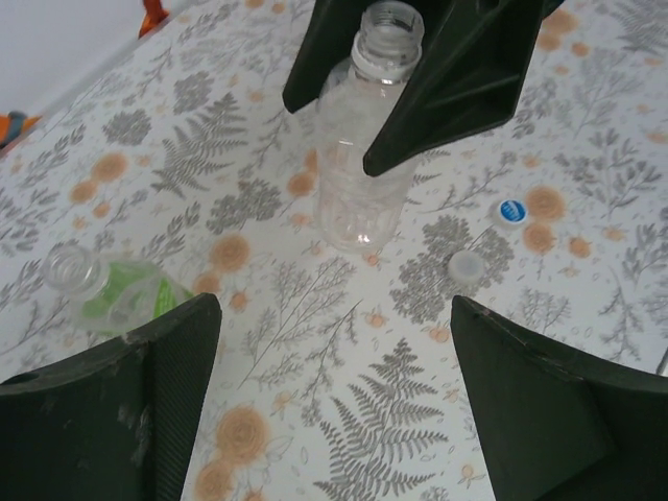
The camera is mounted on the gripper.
Is it the green bottle or the pale cap at [464, 266] that is farther from the gripper's fingertips?
Options: the green bottle | the pale cap
Answer: the pale cap
Relative to the green bottle, tell me if the blue cap at [510, 211] is right or left in the image.
Options: right | left
Answer: right
The blue cap at [510, 211] is staying where it is; to get the green bottle there, must it go farther from the camera or closer to it?
Options: closer | farther
Answer: farther
Is the blue cap at [510, 211] down or up from the green bottle, going by the image?
Options: down | up
Answer: up
